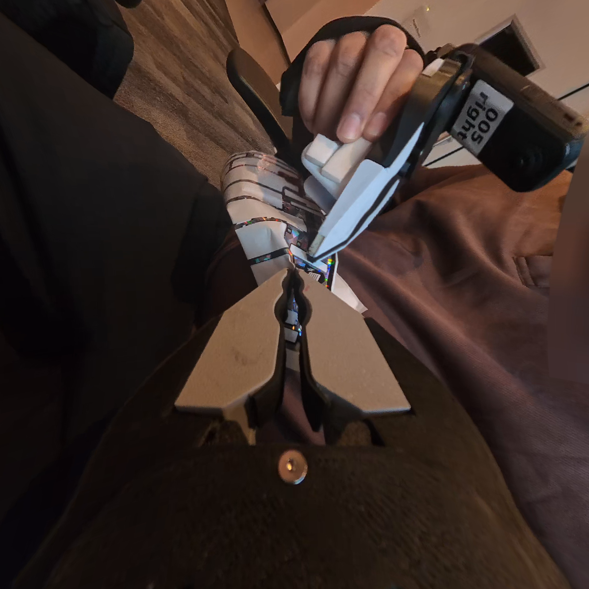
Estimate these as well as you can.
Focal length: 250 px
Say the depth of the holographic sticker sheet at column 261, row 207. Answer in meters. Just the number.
0.159

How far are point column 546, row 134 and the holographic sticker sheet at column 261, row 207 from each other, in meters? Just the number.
0.176

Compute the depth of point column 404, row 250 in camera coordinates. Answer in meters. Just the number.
0.232

